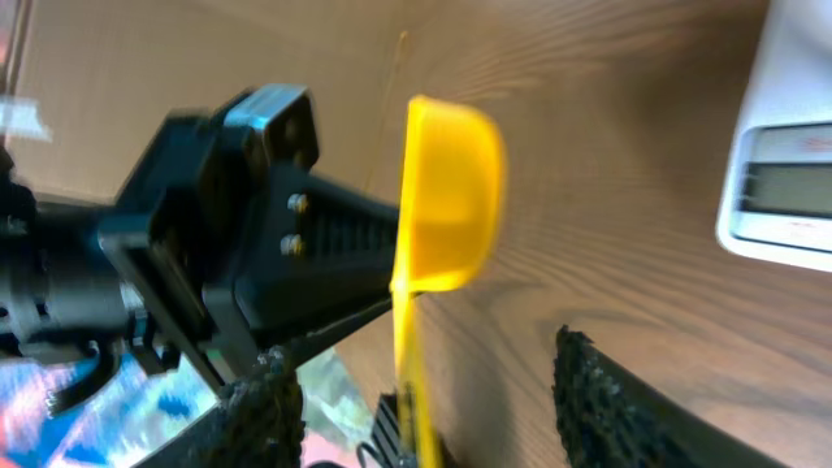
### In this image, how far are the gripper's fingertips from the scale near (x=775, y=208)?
7.9 in.

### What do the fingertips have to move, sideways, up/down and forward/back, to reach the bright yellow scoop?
0.5 in right; 1.6 in up; 1.9 in forward.

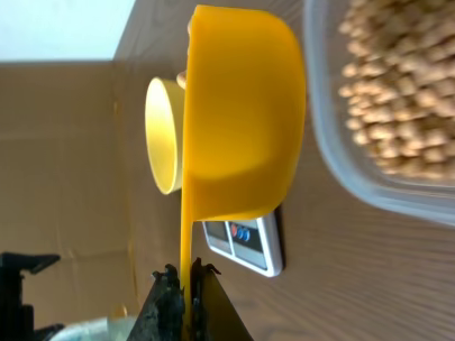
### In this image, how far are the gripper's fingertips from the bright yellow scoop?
2.1 in.

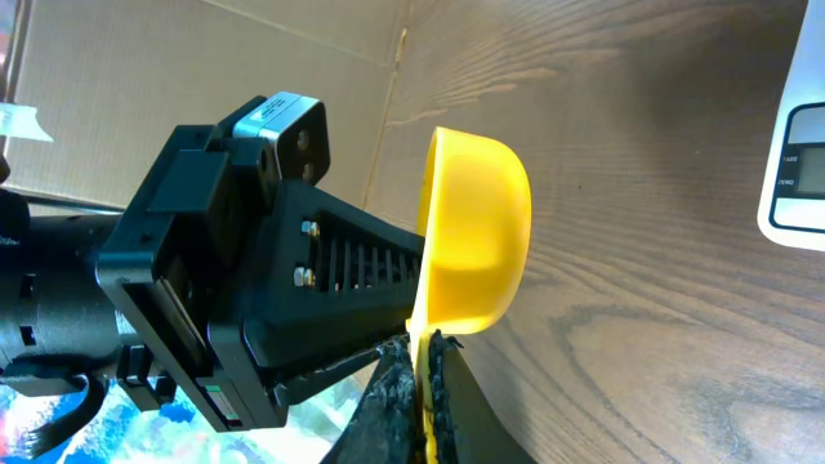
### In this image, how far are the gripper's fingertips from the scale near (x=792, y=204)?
7.8 in.

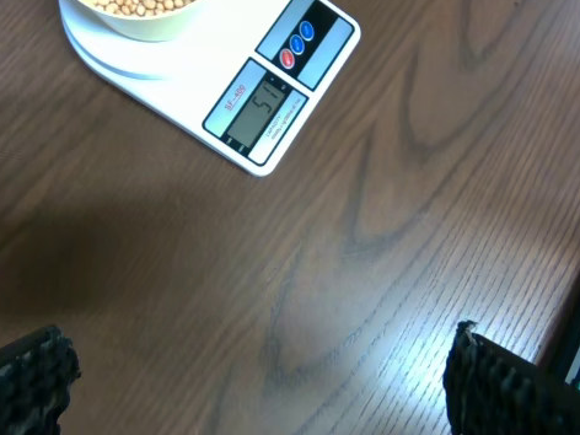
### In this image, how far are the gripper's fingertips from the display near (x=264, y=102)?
9.4 in.

